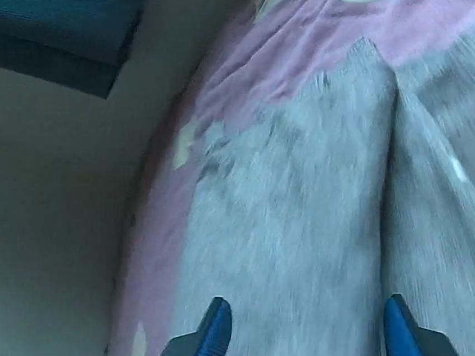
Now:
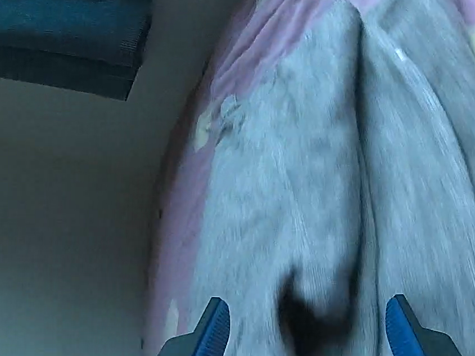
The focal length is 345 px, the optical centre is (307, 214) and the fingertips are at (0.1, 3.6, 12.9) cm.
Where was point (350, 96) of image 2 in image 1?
[376, 193]
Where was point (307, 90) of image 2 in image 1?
[319, 164]
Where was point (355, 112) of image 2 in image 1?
[379, 216]
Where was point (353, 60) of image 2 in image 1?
[384, 145]
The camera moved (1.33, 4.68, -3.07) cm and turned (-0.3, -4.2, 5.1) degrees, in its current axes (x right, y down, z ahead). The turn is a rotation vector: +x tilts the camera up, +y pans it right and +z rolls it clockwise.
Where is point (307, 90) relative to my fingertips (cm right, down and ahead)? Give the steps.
In image 1: (319, 164)
Lens distortion: too large to triangulate
Estimated depth ≈ 19.3 cm
Right of the camera ≈ 0.0 cm
Down from the camera ≈ -7.3 cm
From the fingertips = (right, down, depth) − fingertips = (0.0, -7.3, 19.3) − (0.1, 3.6, 12.9) = (-0.1, -10.9, 6.4) cm
Between the fingers? no
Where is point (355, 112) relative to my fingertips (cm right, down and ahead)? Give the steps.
In image 1: (379, 216)
Lens distortion: small
Corrected for the turn = (379, 216) rotated by (0.3, 4.2, -5.1) degrees = (406, 207)
Shift in y = 207 − 112 = 95 px
Pixels from centre = 207 − 214 = -7 px
Depth = (focal length × move down − pixels from centre × move ahead) / shift = (345 × 4.68 − (-7) × (-3.07)) / 95 = (1614.6 − 21.49) / 95 = 1593.11 / 95 = 16.8 cm
Right of the camera ≈ 2.4 cm
Down from the camera ≈ -5.1 cm
From the fingertips = (right, down, depth) − fingertips = (2.4, -5.1, 16.8) − (0.1, 3.6, 12.9) = (2.3, -8.7, 3.9) cm
Between the fingers? no
